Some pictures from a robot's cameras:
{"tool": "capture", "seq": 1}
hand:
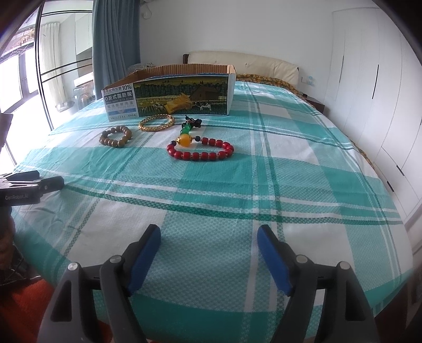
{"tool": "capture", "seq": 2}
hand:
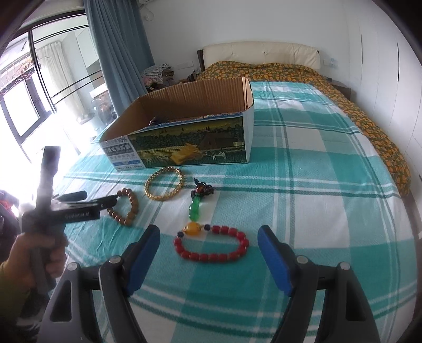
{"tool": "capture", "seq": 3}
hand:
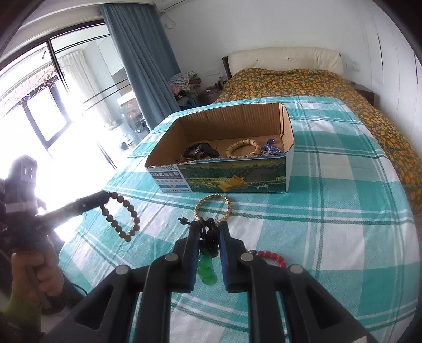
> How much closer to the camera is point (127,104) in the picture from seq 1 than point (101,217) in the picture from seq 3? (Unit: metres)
0.100 metres
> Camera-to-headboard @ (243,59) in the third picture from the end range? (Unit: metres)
1.784 metres
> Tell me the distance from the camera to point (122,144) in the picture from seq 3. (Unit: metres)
2.869 metres
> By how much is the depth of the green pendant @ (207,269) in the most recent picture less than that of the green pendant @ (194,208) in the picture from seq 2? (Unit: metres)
0.092 metres
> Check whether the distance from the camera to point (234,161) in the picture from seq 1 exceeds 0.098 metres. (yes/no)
yes
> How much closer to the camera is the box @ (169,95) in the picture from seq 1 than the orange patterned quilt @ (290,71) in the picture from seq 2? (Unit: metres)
1.204 metres
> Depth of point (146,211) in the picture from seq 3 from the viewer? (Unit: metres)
0.346 metres
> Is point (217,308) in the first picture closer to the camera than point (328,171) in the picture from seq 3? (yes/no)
yes
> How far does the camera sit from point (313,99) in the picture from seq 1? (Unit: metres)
2.016 metres
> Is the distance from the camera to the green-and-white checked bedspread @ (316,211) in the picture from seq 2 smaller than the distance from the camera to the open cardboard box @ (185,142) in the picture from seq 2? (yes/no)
yes
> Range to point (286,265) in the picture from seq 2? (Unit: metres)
0.067 metres
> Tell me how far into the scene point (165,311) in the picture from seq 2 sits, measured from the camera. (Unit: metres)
0.126 metres
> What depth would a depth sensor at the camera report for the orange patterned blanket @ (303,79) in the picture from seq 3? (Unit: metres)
1.406 metres
